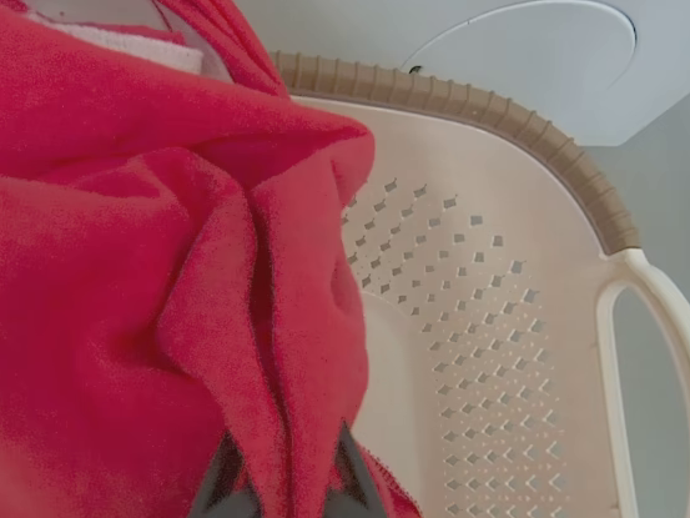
the surface at (x=580, y=10) depth = 0.283 meters.
spatial distance the surface at (x=448, y=352) to the surface at (x=442, y=358) = 0.004 meters.
the surface at (x=548, y=35) depth value = 0.299 meters.
deeper object, the surface at (x=442, y=358) vs the surface at (x=513, y=403) = The surface at (x=442, y=358).
the surface at (x=453, y=497) / the surface at (x=580, y=10) distance = 0.213 meters.
